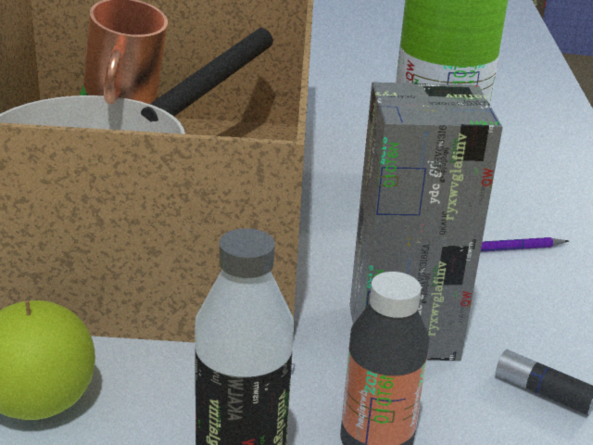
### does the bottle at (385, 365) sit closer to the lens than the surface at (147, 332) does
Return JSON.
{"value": true}

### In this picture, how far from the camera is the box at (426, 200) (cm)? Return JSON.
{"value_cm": 63.4}

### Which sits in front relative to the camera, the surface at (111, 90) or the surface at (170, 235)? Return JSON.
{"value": "surface at (170, 235)"}

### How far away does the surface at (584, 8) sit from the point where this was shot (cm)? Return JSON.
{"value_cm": 363.1}

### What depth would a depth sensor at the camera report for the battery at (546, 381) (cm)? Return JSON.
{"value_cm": 66.5}

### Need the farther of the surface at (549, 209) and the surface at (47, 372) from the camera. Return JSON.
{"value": "surface at (549, 209)"}

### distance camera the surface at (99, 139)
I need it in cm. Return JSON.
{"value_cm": 62.6}

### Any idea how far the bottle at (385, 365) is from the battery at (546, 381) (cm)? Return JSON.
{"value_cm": 15.7}

